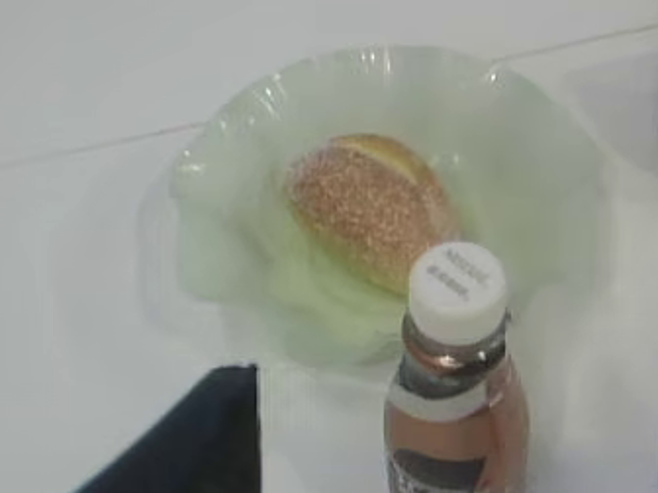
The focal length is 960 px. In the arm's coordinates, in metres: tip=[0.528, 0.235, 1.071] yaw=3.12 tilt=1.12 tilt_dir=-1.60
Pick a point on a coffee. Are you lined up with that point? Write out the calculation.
Coffee: pixel (457, 409)
Spot straight below the gripper: below the image
Error right in the image ≈ 0.005 m
Error up in the image ≈ 0.110 m
Image right, in the arm's axes = (cos(yaw), sin(yaw)) = (cos(3.12), sin(3.12)) = (-1.000, 0.022)
Image up, in the arm's axes = (-sin(yaw), cos(yaw)) = (-0.022, -1.000)
Move = error right * image right + error up * image up = 0.005 * (-1.000, 0.022) + 0.110 * (-0.022, -1.000) = (-0.007, -0.110) m
Goal = tip + move = (0.528, 0.235) + (-0.007, -0.110) = (0.521, 0.125) m
Distance to move = sqrt((-0.007)^2 + (-0.110)^2) = 0.110 m
Lined up (within 0.02 m)? 0.110 >= 0.02, so no
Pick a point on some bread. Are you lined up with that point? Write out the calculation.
Bread: pixel (369, 214)
Spot straight below the gripper: below the image
Error right in the image ≈ -0.036 m
Error up in the image ≈ 0.246 m
Image right, in the arm's axes = (cos(yaw), sin(yaw)) = (cos(3.12), sin(3.12)) = (-1.000, 0.022)
Image up, in the arm's axes = (-sin(yaw), cos(yaw)) = (-0.022, -1.000)
Move = error right * image right + error up * image up = -0.036 * (-1.000, 0.022) + 0.246 * (-0.022, -1.000) = (0.031, -0.247) m
Goal = tip + move = (0.528, 0.235) + (0.031, -0.247) = (0.559, -0.012) m
Distance to move = sqrt(0.031^2 + (-0.247)^2) = 0.249 m
Lined up (within 0.02 m)? 0.249 >= 0.02, so no
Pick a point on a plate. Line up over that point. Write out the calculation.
Plate: pixel (545, 161)
Spot straight below the gripper: below the image
Error right in the image ≈ 0.053 m
Error up in the image ≈ 0.302 m
Image right, in the arm's axes = (cos(yaw), sin(yaw)) = (cos(3.12), sin(3.12)) = (-1.000, 0.022)
Image up, in the arm's axes = (-sin(yaw), cos(yaw)) = (-0.022, -1.000)
Move = error right * image right + error up * image up = 0.053 * (-1.000, 0.022) + 0.302 * (-0.022, -1.000) = (-0.060, -0.301) m
Goal = tip + move = (0.528, 0.235) + (-0.060, -0.301) = (0.468, -0.066) m
Distance to move = sqrt((-0.060)^2 + (-0.301)^2) = 0.307 m
Lined up before moving (within 0.02 m)? 0.307 >= 0.02, so no
